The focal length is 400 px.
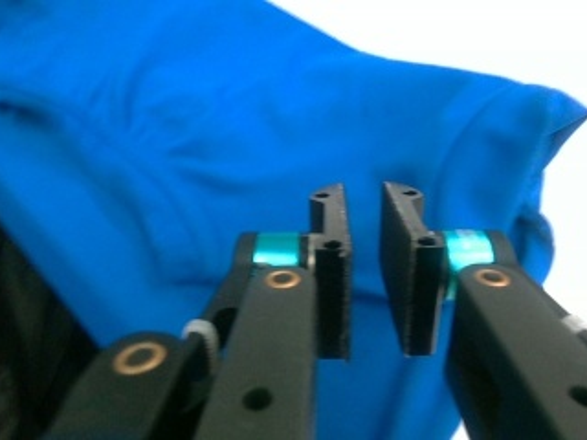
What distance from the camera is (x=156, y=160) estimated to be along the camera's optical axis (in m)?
0.18

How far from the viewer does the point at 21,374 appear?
11.23 inches

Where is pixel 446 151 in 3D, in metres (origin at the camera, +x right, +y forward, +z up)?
(0.068, 0.172, 0.031)

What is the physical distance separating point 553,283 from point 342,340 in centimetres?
17.8

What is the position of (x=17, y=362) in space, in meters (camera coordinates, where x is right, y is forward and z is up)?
(-0.188, 0.286, -0.098)

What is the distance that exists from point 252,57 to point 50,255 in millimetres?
133

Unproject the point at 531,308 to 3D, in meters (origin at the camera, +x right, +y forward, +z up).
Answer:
(0.037, 0.059, -0.014)

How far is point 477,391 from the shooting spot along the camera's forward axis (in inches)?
2.43

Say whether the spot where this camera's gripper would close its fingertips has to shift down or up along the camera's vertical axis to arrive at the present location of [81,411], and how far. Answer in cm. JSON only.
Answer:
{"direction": "down", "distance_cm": 1.6}

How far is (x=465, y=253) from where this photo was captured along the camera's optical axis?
0.08 m

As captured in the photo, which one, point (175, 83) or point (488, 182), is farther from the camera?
point (175, 83)

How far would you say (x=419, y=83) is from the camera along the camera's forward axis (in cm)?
18.6

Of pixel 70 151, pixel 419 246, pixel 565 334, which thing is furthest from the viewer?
pixel 70 151

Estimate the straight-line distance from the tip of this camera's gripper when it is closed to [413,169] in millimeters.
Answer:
80

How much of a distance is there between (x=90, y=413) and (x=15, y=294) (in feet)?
1.01

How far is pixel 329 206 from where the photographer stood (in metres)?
0.10

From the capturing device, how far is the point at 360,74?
0.641 ft

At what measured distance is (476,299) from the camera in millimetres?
62

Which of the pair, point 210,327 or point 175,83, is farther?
point 175,83

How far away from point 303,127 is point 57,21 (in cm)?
15.7

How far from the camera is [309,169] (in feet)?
0.60

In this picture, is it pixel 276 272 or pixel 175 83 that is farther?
pixel 175 83

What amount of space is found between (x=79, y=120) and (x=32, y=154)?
0.085 feet

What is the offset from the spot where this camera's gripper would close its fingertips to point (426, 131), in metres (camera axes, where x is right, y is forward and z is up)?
(0.044, 0.068, 0.047)

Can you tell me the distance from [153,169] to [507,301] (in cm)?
15.7

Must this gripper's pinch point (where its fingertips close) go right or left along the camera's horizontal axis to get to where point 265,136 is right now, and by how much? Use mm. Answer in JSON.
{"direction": "left", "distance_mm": 30}

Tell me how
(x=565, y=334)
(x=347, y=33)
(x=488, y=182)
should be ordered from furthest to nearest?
(x=347, y=33) > (x=488, y=182) > (x=565, y=334)
